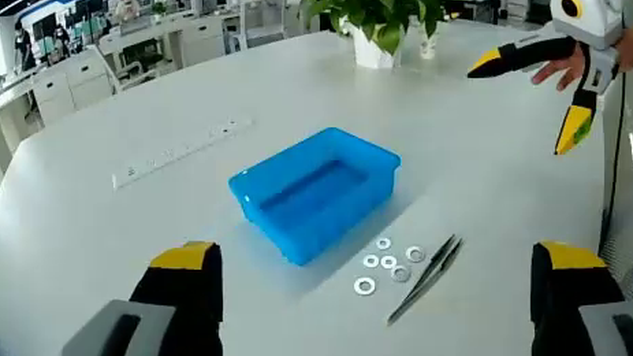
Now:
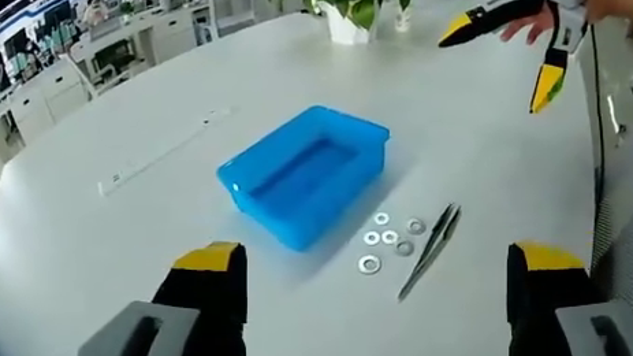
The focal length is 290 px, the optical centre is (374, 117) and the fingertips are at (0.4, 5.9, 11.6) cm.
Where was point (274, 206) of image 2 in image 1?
[280, 219]
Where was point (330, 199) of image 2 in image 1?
[335, 218]
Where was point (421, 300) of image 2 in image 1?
[415, 324]
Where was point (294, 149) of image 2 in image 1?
[307, 167]
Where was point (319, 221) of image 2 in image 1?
[322, 239]
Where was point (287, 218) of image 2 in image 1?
[292, 233]
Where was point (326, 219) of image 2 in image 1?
[329, 238]
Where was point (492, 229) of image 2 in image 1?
[493, 263]
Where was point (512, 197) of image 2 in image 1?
[516, 234]
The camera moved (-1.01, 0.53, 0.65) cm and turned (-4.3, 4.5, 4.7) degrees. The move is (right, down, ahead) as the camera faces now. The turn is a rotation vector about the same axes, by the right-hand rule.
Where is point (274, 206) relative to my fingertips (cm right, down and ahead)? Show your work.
Same point in image 1: (280, 219)
Lens distortion: small
Corrected for the turn = (280, 219) rotated by (4.3, -4.5, -4.7) degrees = (265, 206)
Disparity in x = 265 - 274 = -9 px, too small to triangulate
Depth by eye ~ 29.6 cm
Right of the camera ~ -11.1 cm
Down from the camera ~ 9.8 cm
Offset = (right, down, depth) - fingertips = (-11.1, 9.8, 29.6) - (0.4, 5.9, 11.6) = (-11.5, 3.9, 18.0) cm
Between the fingers? no
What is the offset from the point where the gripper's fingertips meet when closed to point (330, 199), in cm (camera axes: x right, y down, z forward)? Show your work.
Same point in image 1: (335, 218)
Lens distortion: small
Corrected for the turn = (335, 218) rotated by (4.3, -4.5, -4.7) degrees = (320, 199)
Disparity in x = 320 - 330 = -10 px
Pixels from centre = 320 - 374 = -54 px
Depth = (focal length * move right - pixels from centre * move ahead) / disparity = (290 * (-1.01) - (-54) * 0.65) / (-10) = (-292.9 - (-35.1)) / (-10) = -257.8 / (-10) = 25.8 cm
Right of the camera ~ -4.1 cm
Down from the camera ~ 7.5 cm
Offset = (right, down, depth) - fingertips = (-4.1, 7.5, 25.8) - (0.4, 5.9, 11.6) = (-4.5, 1.6, 14.2) cm
Between the fingers? no
